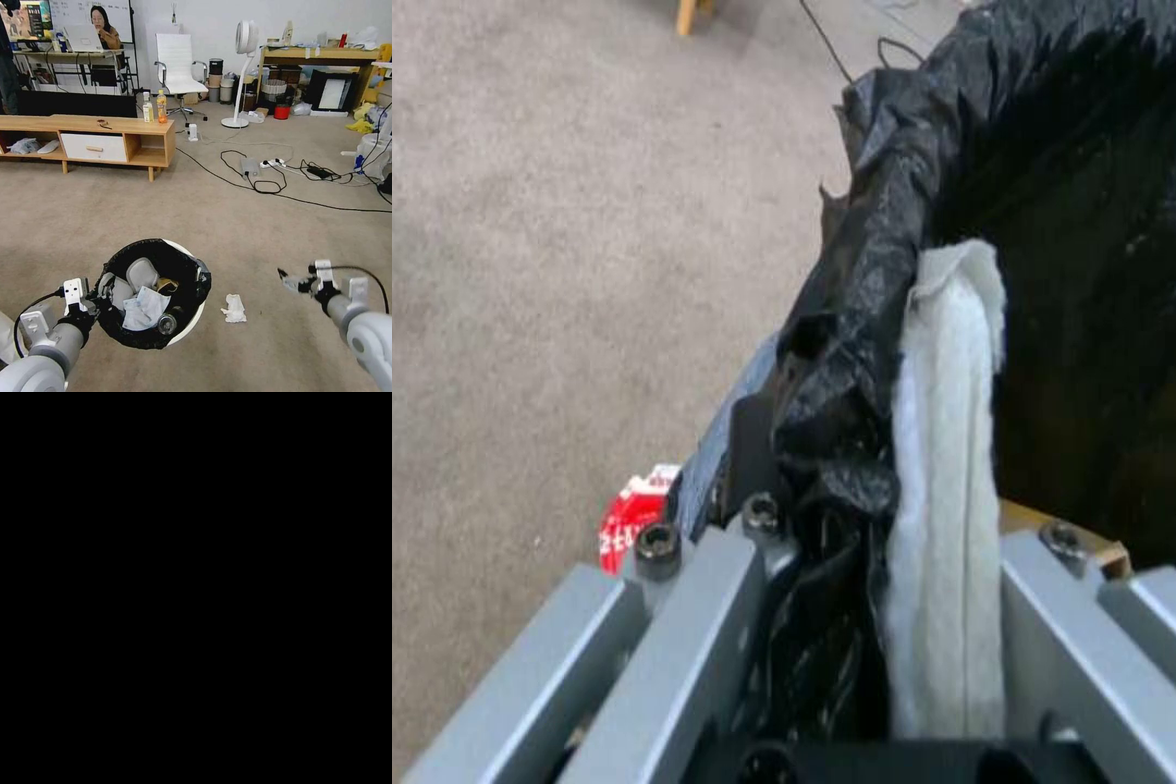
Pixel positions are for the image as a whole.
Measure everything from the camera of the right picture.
the point at (643, 103) range from camera:
986 millimetres
range the point at (643, 103) to the point at (753, 221):
285 millimetres
estimated depth of the point at (683, 237):
826 millimetres
the point at (683, 237) ↔ the point at (568, 387) distance:
296 millimetres
foreground pick, the point at (753, 221) vs the point at (932, 108):
The point at (932, 108)
